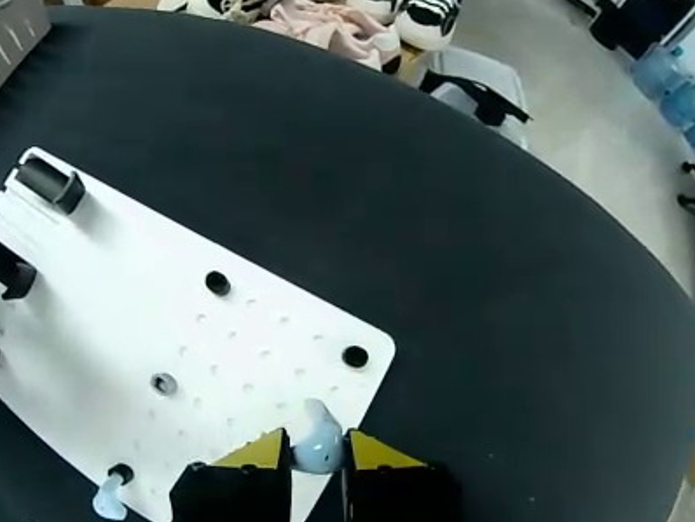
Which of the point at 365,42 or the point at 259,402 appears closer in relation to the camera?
the point at 259,402

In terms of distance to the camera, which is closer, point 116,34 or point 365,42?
point 116,34

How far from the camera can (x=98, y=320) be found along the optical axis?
17.1 centimetres

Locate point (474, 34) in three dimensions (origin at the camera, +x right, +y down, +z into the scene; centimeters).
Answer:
(62.6, -110.6, 146.5)

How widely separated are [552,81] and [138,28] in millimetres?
1850

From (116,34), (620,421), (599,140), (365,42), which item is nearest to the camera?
(620,421)

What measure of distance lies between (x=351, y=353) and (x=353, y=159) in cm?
12.3

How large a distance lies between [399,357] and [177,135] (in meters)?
0.201

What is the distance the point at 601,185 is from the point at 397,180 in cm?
155.3

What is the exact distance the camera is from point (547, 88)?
1.439m

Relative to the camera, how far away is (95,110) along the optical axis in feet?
0.715

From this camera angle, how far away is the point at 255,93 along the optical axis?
0.239m

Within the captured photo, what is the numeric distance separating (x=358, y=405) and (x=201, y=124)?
0.204 metres

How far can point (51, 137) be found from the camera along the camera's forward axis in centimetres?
20.7

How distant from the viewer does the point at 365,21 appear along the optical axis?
0.525 meters

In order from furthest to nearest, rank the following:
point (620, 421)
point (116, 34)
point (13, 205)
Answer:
point (116, 34) > point (620, 421) > point (13, 205)

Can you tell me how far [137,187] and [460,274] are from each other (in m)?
0.211

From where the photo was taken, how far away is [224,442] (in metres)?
0.165

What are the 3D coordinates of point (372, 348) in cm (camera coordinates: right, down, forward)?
(1.4, 4.6, 19.2)

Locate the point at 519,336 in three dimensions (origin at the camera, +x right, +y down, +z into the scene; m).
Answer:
(0.112, 0.046, 0.216)

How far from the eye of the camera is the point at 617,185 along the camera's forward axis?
52.58 inches

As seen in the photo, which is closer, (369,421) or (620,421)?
(369,421)

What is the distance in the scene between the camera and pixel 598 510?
189 mm
